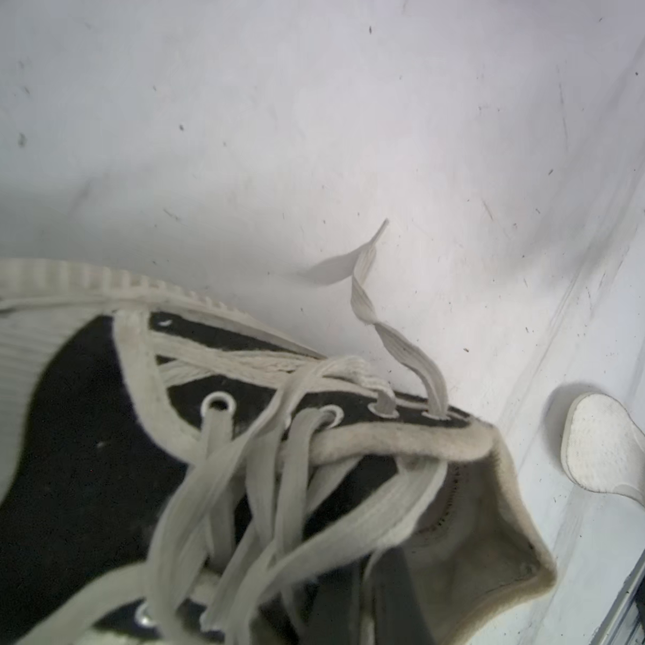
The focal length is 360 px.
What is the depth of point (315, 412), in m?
0.09
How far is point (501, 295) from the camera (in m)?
0.24
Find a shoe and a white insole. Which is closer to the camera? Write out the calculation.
Shoe: pixel (97, 453), depth: about 8.5 cm
White insole: pixel (609, 458), depth: about 32.6 cm
Depths: 8.5 < 32.6
Closer to the camera: shoe
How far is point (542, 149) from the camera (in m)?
0.26
